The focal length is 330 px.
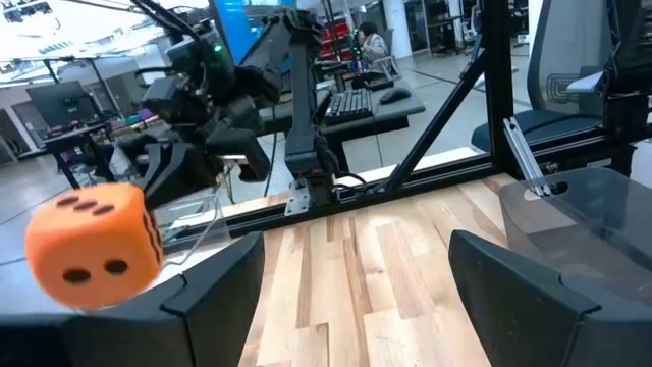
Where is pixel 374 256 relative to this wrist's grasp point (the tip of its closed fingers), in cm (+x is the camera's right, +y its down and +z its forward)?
(6.0, 8.8, 39.9)

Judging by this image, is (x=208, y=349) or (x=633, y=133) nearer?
(x=208, y=349)

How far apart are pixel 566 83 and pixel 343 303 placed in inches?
64.65

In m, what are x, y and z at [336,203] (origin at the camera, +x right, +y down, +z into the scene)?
(0.015, 0.034, 0.663)

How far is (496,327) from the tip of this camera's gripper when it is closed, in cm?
4.5

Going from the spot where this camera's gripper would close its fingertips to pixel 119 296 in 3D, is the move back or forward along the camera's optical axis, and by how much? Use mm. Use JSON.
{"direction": "forward", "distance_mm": 179}

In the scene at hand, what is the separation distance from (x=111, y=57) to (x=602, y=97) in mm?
4983

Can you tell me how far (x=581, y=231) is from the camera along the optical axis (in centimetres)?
43.4

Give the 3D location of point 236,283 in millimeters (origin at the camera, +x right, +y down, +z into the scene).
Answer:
(-23, 24, 82)

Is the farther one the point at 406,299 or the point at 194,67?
the point at 406,299

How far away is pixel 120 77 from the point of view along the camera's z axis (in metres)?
4.180

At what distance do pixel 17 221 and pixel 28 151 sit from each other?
1.036 m

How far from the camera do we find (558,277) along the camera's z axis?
0.238 feet

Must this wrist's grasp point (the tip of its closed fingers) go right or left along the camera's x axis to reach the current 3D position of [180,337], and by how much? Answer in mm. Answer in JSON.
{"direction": "left", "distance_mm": 36}

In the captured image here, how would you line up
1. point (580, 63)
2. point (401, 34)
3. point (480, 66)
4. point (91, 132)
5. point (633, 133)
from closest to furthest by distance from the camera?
point (480, 66) → point (633, 133) → point (580, 63) → point (91, 132) → point (401, 34)

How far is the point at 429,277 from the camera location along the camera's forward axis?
1.426ft

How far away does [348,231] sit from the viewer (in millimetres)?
589

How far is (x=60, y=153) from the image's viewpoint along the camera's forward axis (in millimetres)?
3519

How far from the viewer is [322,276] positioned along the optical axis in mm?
497

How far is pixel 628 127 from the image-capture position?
61.4 centimetres

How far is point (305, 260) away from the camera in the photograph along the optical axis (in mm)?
545

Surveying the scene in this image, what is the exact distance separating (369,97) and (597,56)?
3.246 ft

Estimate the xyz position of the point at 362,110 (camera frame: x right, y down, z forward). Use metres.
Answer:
(0.108, -0.247, 1.076)

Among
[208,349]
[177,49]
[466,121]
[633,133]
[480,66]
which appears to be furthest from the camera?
[466,121]

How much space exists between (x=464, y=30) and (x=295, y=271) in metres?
5.137

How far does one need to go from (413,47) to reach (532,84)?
3327mm

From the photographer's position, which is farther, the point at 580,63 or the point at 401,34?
the point at 401,34
